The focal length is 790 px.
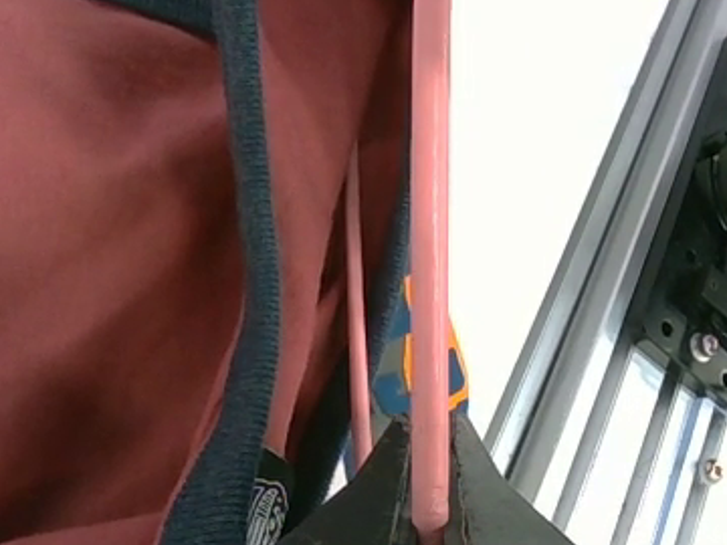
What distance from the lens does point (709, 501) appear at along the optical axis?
1.049ft

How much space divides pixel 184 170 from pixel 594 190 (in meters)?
0.220

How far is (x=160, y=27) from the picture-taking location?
7.53 inches

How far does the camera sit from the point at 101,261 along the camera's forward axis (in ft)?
0.519

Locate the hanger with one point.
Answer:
[431, 154]

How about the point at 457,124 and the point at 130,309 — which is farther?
the point at 457,124

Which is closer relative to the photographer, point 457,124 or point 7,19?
point 7,19

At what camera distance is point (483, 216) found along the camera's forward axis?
307 mm

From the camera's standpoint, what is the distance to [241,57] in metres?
0.155

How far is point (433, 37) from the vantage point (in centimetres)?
9.2

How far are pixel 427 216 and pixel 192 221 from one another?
0.088 metres

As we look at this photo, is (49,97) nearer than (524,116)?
Yes

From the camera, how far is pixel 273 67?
179mm

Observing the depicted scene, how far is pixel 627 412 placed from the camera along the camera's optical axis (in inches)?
12.35

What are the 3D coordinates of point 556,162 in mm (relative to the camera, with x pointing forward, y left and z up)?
(332, -82, 46)

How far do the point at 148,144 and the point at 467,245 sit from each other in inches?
6.21

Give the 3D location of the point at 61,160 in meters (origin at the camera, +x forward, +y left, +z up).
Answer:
(0.157, 0.057, 0.021)

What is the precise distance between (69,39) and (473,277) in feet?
0.554
